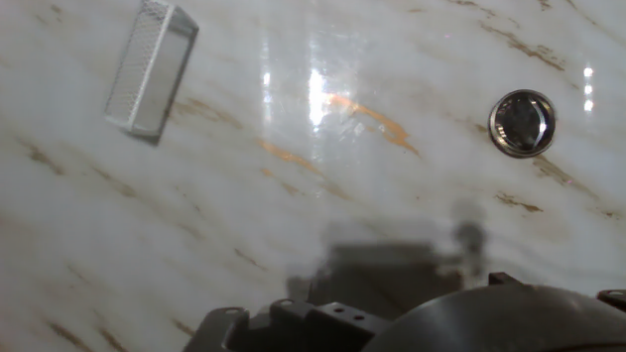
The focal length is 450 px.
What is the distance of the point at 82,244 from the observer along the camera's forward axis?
437mm

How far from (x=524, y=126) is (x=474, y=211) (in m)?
0.091

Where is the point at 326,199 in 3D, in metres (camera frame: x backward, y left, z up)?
(-0.428, -0.013, -0.023)

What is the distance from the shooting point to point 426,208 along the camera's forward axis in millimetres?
426

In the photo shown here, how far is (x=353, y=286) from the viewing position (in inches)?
16.90

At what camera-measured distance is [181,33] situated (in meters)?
0.428

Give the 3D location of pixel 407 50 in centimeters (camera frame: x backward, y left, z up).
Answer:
(-42.2, -8.9, 11.8)

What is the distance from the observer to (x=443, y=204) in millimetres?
425

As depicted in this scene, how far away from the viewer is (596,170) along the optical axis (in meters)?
0.419

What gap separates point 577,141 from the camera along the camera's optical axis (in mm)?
419

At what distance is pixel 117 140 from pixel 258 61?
0.154 metres

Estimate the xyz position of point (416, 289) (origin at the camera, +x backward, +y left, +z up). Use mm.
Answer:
(-427, -99, -108)

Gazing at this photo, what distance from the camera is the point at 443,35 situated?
1.378 feet

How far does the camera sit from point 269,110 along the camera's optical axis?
428 mm

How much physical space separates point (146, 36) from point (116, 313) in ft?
0.873

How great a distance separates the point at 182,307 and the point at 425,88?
1.025 feet

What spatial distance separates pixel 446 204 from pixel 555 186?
102 millimetres

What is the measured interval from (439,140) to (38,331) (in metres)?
0.429
